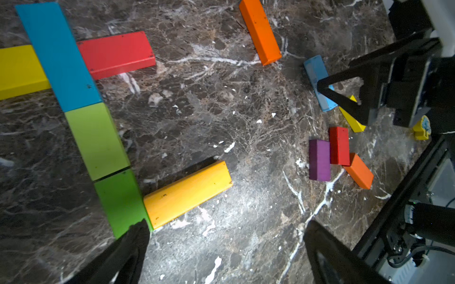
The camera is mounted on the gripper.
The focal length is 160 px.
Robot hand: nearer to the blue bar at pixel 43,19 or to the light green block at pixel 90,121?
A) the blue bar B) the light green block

B

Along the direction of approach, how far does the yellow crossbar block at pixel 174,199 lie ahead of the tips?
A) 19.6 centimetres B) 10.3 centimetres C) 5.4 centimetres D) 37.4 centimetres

C

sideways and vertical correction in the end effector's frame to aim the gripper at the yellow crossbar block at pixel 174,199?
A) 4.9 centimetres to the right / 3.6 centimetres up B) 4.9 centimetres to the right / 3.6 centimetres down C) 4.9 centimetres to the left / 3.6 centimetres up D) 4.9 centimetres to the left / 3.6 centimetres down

D

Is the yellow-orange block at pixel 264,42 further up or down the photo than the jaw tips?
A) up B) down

A

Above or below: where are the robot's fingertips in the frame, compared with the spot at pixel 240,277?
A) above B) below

A

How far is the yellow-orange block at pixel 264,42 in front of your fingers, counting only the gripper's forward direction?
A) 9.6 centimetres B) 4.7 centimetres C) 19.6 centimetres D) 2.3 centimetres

C

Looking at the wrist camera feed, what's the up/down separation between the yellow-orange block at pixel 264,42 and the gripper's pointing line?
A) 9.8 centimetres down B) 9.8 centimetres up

B

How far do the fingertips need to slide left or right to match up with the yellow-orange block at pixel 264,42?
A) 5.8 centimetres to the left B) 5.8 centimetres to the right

B

